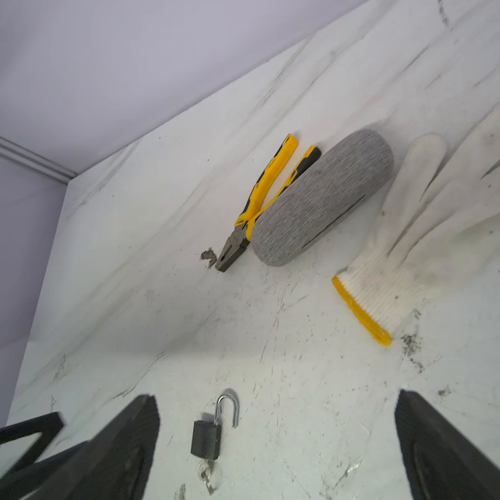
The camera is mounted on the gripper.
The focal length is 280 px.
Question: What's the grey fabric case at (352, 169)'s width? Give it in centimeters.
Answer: 5.8 cm.

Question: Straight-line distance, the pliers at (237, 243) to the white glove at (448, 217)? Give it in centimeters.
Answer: 21.3 cm.

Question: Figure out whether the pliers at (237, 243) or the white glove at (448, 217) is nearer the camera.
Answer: The white glove.

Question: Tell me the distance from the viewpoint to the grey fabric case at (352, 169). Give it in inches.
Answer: 10.1 in.

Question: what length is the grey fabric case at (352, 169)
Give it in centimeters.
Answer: 15.9 cm.

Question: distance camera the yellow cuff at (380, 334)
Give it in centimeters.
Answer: 22.9 cm.

